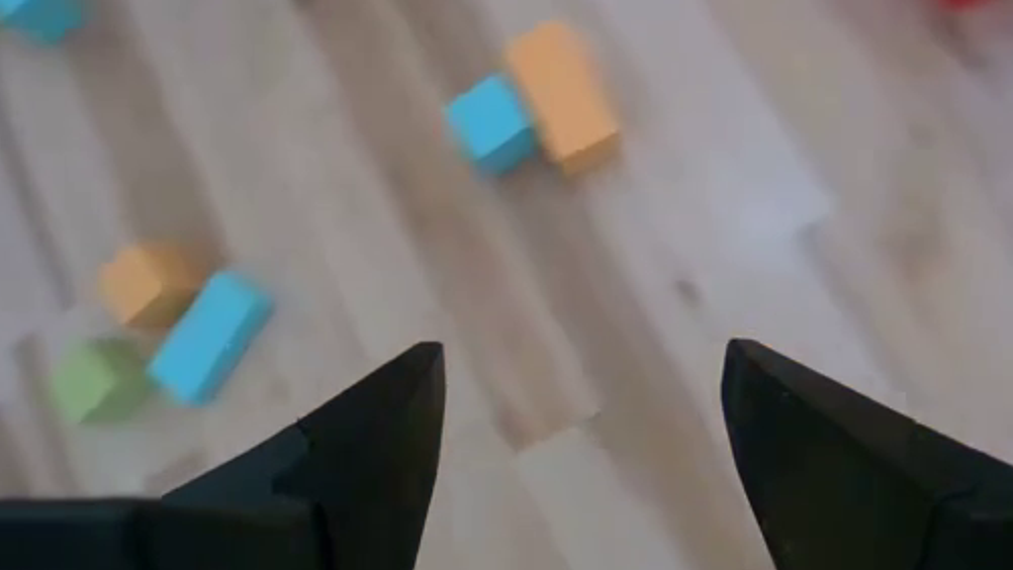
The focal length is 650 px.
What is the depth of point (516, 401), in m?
0.29
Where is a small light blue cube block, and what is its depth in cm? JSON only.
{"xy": [201, 352], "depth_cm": 30.8}
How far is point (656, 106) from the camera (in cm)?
30.1
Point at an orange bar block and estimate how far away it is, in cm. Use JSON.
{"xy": [546, 55], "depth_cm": 28.3}
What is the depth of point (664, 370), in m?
0.28
